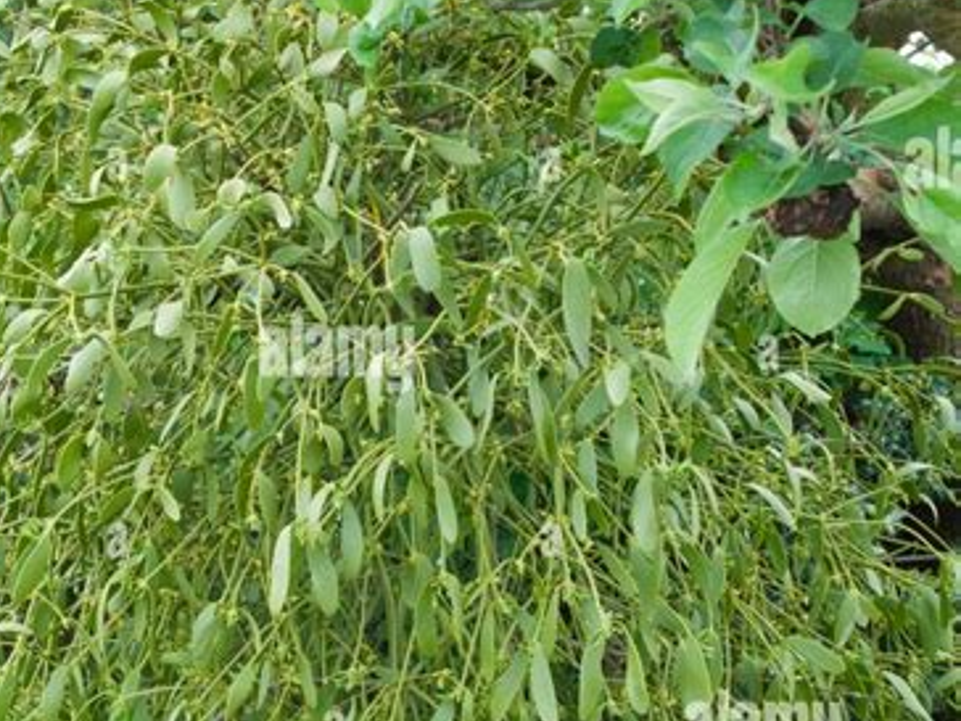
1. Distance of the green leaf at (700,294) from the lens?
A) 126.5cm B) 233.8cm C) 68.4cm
A) 126.5cm
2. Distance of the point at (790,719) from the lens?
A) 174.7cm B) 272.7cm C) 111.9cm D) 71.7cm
A) 174.7cm
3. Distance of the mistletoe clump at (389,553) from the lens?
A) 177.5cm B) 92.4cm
A) 177.5cm
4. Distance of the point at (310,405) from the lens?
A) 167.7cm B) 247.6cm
A) 167.7cm
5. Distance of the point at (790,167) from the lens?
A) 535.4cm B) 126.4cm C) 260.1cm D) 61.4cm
B) 126.4cm
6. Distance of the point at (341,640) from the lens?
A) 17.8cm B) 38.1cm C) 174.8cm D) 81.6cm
C) 174.8cm
